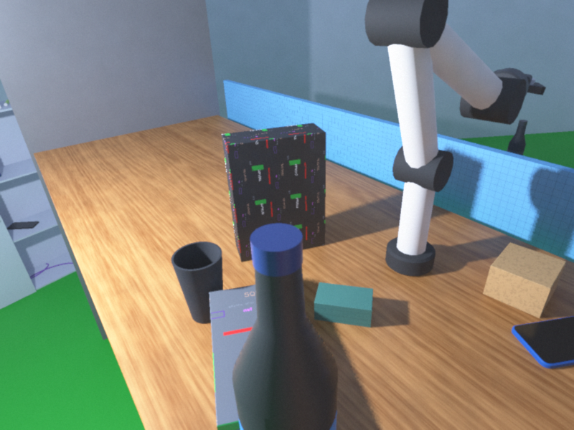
Let me know the depth of the cup at 200,278. (Unit: centimeters) Answer in a sentence. Answer: The distance from the camera to the cup at 200,278 is 51.9cm.
When you look at this photo, can you tell me which of the two, the bottle at 283,345 or the point at 26,393, is positioned farther away from the camera that took it? Answer in a sentence. Answer: Comparing the bottle at 283,345 with the point at 26,393, the object at greater depth is the point at 26,393.
Compared with the point at 403,245, is the box at 524,279 farther from the camera? Yes or no? Answer: No
Compute the depth of the point at 248,201 in camera coordinates. (Unit: centimeters) Answer in a sentence. Answer: From where the picture was taken, the point at 248,201 is about 64.8cm away.
I'd like the distance from the camera to the point at 410,123. (Unit: centimeters) Answer in a sentence. Answer: In this image, the depth of the point at 410,123 is roughly 50.8cm.
